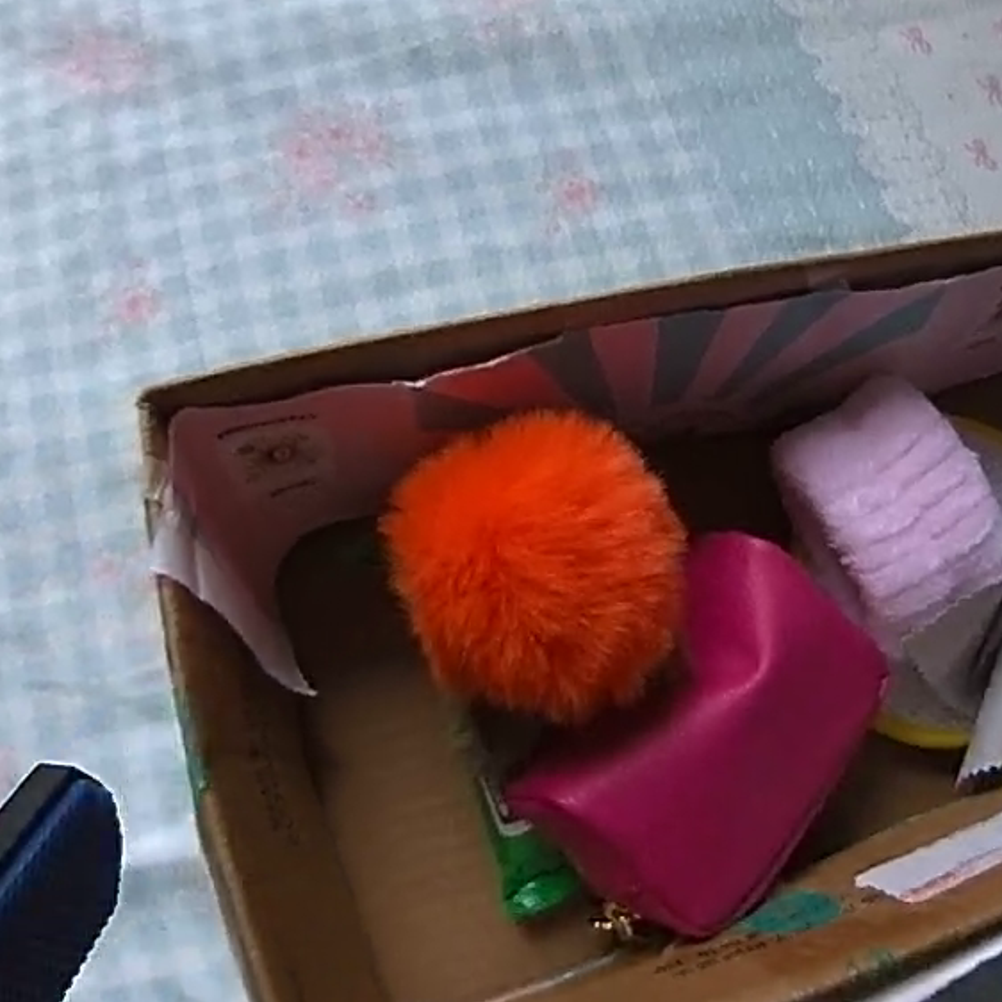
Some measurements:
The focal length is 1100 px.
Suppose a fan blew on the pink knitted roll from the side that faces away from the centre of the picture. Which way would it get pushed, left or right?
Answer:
Left
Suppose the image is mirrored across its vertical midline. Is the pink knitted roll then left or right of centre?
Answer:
Left
